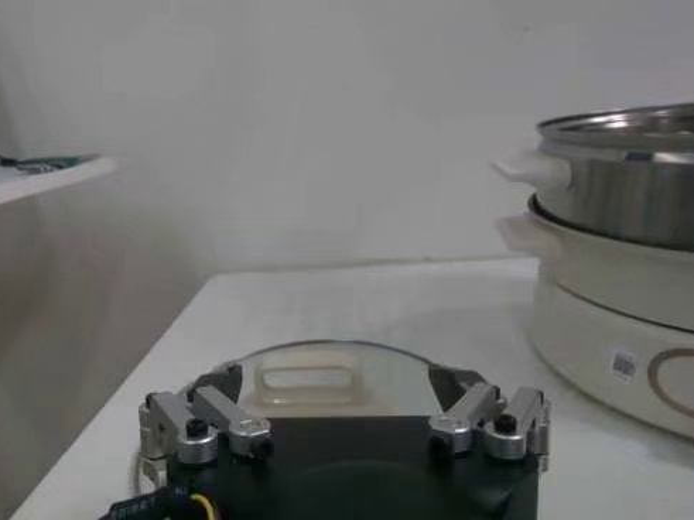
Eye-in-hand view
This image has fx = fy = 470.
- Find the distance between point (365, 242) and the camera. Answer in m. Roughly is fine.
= 0.75
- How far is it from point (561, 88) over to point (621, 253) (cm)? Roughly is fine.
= 42
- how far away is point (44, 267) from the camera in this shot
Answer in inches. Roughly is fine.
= 31
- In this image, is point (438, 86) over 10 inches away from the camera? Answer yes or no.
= yes
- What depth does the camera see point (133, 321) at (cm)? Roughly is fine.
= 80
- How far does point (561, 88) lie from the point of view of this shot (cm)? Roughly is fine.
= 67
